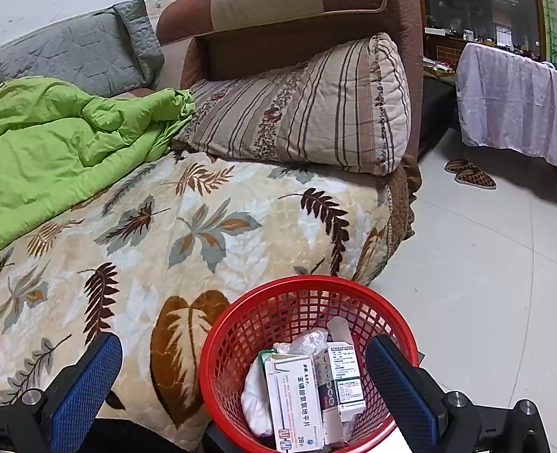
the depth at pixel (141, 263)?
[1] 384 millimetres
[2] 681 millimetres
1
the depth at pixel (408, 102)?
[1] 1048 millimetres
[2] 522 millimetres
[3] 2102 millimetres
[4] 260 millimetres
2
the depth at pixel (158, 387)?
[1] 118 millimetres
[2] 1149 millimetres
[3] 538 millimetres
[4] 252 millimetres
4
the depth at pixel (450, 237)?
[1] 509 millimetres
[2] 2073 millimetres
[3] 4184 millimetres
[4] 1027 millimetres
4
